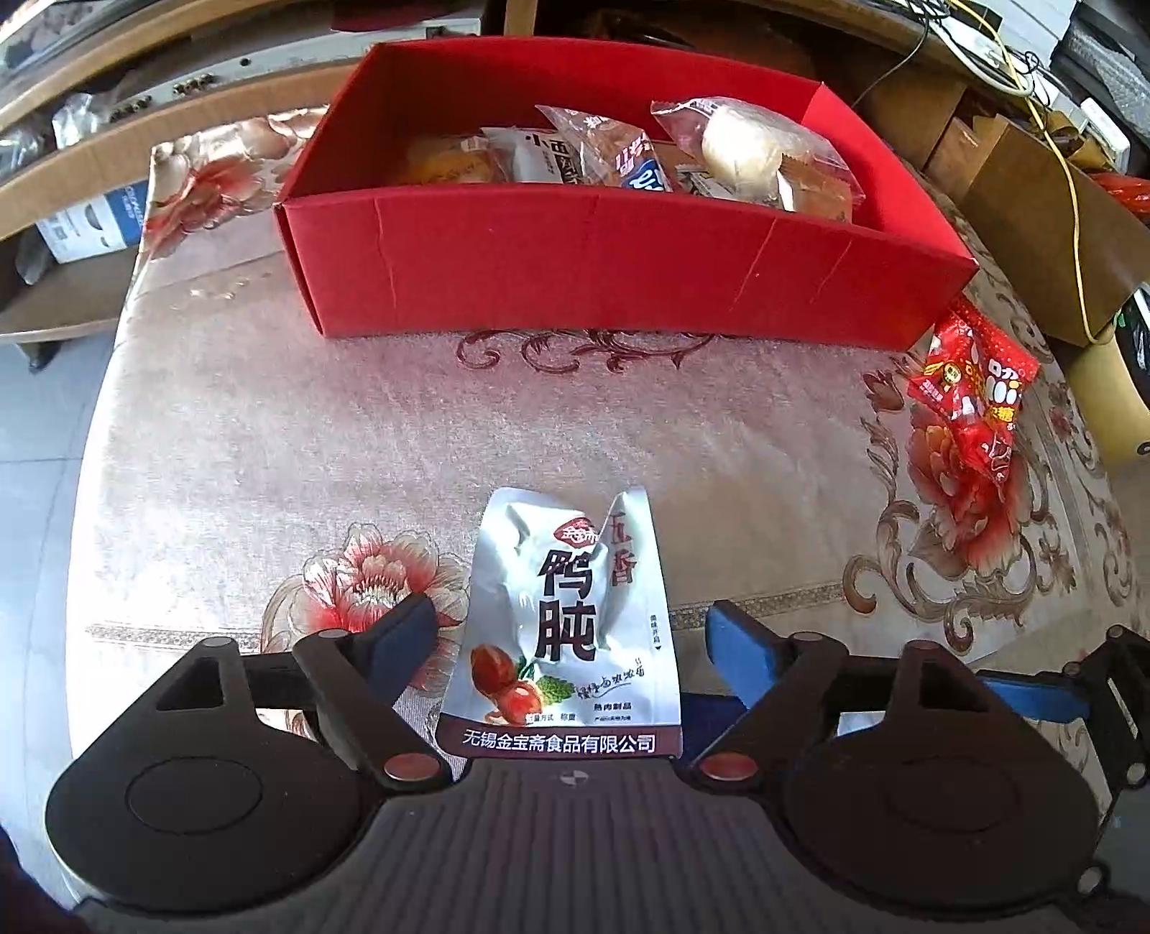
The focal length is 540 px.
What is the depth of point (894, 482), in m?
0.202
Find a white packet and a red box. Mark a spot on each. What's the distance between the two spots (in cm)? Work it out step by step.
White packet: pixel (565, 669), depth: about 13.7 cm
Red box: pixel (405, 257), depth: about 16.5 cm
Gap in the image plane: about 13.8 cm
Depth gap = 16.5 - 13.7 = 2.8 cm
Distance = sqrt(gap in the image plane^2 + depth gap^2) = sqrt(13.8^2 + 2.8^2) = 14.1 cm
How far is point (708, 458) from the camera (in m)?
0.196
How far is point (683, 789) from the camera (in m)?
0.057
